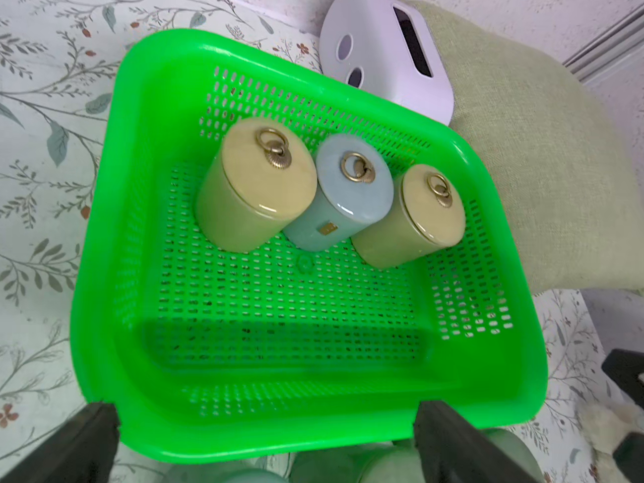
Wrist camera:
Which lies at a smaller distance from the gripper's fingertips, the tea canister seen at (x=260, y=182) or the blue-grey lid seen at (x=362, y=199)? the tea canister
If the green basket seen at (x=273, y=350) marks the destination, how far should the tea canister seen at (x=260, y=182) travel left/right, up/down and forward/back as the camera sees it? 0.9 cm to the right, then 12.7 cm down, then 5.4 cm forward
